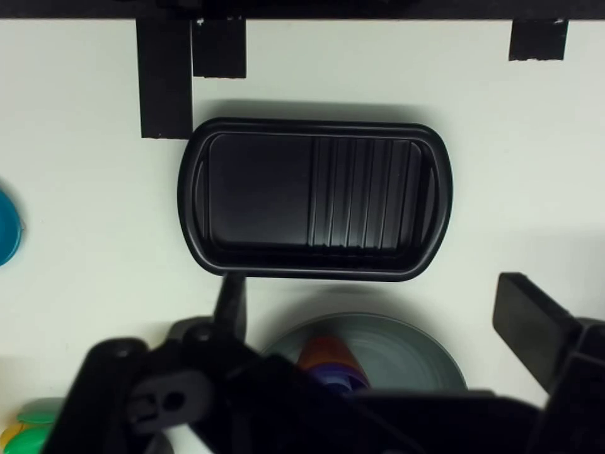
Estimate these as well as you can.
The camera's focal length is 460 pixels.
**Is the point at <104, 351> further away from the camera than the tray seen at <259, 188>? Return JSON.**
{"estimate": false}

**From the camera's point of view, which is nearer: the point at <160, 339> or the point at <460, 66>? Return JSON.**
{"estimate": "point at <460, 66>"}

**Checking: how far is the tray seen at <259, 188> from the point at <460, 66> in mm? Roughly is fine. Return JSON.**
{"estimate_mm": 221}

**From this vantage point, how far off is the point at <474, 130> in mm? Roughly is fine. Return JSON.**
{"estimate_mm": 455}

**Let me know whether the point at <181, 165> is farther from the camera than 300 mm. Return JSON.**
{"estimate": true}

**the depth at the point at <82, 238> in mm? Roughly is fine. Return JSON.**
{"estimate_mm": 476}

